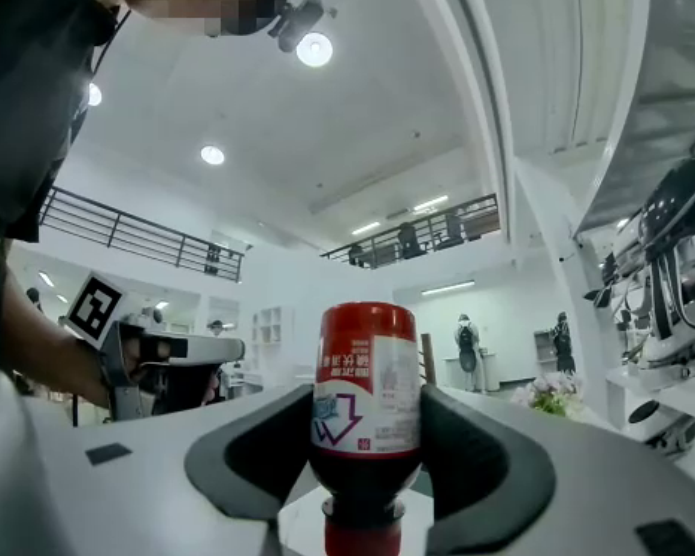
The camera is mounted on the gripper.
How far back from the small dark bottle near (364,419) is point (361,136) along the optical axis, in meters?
5.1 metres
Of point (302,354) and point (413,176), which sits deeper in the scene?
point (413,176)
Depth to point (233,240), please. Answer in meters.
6.3 metres
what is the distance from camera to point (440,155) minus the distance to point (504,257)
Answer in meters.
2.0 metres
